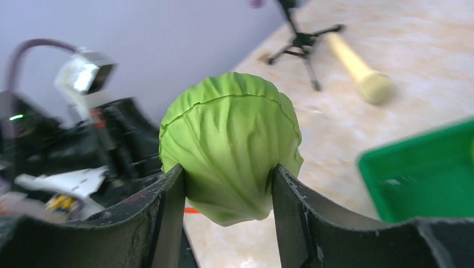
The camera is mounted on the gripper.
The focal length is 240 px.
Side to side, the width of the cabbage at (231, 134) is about 7 centimetres.
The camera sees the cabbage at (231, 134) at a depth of 12 centimetres.
